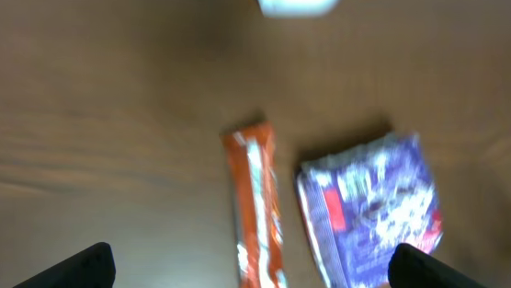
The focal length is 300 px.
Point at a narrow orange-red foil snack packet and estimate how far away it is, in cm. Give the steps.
Position in the image: (249, 144)
Edge pixels: (236, 219), (280, 214)
Size in the image = sqrt((280 - 236)^2 + (219 - 214)^2) = 44 px
Physical size ≈ 4.3 cm
Depth = focal length * physical size / size in the image = 300 * 4.3 / 44 = 29.3 cm
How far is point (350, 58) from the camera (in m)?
0.349
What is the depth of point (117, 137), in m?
0.279
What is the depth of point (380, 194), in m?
0.277
